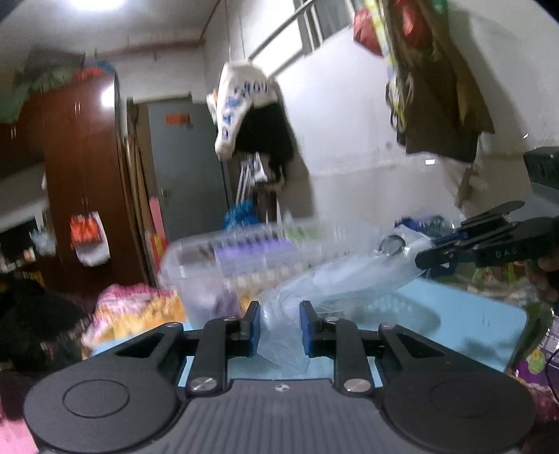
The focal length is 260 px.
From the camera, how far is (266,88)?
1420mm

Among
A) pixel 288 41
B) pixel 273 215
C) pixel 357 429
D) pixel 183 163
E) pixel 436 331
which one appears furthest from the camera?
pixel 183 163

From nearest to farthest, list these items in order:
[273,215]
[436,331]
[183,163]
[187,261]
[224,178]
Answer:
[436,331], [187,261], [273,215], [183,163], [224,178]

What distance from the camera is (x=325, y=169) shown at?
50.51 inches

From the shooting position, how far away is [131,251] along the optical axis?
2120 mm

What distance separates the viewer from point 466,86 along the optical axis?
1.476ft

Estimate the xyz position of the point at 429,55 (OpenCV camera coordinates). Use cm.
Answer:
(41.3, -53.5, 48.1)

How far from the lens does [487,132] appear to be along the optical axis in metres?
0.488

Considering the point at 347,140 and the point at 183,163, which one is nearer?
the point at 347,140

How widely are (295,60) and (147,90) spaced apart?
81.95 inches

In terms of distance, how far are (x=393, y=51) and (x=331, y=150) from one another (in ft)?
2.365

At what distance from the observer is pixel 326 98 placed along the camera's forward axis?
1.125 meters

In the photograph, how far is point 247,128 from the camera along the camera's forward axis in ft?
4.266

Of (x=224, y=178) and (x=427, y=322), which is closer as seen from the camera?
(x=427, y=322)

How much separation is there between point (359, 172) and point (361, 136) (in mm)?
162

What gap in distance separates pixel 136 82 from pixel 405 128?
3042mm

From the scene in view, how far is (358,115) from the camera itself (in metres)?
0.994

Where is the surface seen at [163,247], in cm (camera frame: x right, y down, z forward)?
(-117.5, -1.1, 245.2)

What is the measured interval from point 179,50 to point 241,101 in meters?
2.267

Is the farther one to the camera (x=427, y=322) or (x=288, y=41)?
(x=288, y=41)

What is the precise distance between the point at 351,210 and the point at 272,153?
557 millimetres

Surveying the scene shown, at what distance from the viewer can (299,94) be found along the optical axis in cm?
128.5

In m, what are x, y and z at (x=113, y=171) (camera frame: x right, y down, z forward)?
(-1.494, -0.692, 1.917)
